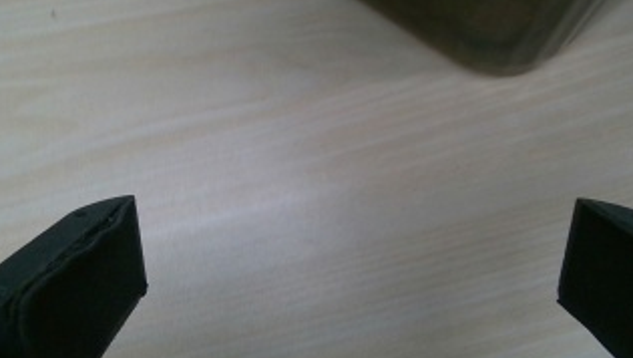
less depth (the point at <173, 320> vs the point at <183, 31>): the point at <173, 320>
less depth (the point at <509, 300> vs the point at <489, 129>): the point at <509, 300>
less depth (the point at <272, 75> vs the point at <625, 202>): the point at <625, 202>
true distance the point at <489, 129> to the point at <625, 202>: 5.1 cm
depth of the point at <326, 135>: 16.1 cm
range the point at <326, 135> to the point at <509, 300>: 8.2 cm
